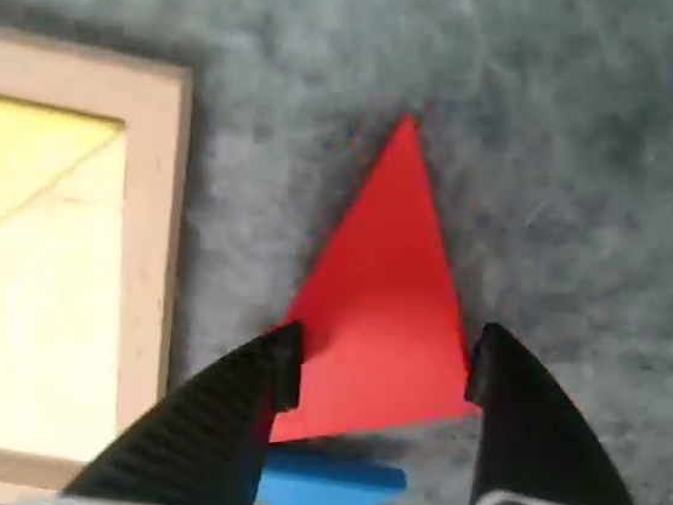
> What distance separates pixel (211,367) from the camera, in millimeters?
107 mm
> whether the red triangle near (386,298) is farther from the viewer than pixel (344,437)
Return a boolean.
false
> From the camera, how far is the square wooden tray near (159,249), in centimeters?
10.7 cm
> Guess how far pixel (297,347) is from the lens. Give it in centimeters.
11.5 cm
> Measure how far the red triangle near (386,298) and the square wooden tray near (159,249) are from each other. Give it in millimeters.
46 mm
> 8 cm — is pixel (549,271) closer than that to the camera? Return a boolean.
false
